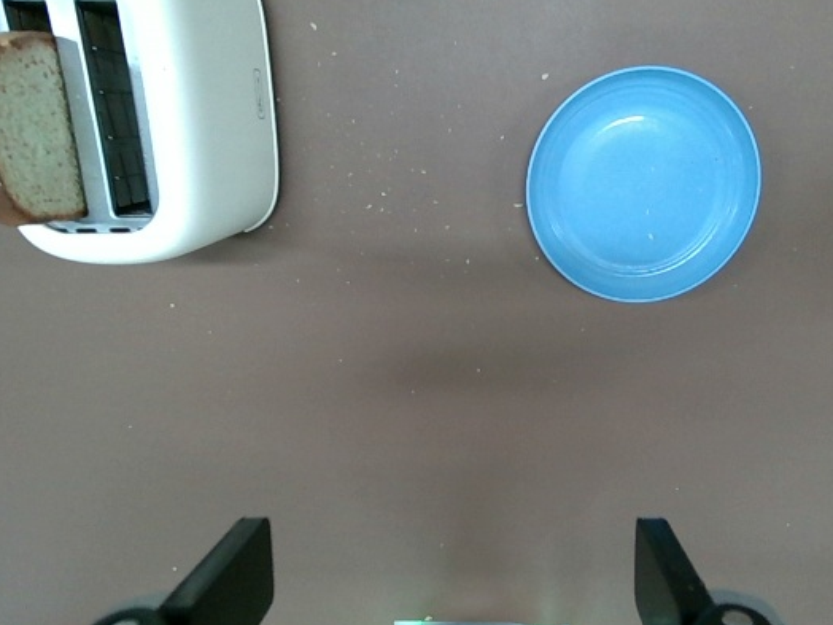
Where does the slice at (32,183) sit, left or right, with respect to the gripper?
Left, I think.
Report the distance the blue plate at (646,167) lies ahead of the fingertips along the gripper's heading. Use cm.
That'd be 38.3 cm.
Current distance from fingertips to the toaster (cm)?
35.7 cm.
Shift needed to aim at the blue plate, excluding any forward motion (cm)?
14.0 cm right and 14.2 cm up.
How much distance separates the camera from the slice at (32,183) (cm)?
The camera is 35.0 cm from the slice at (32,183).
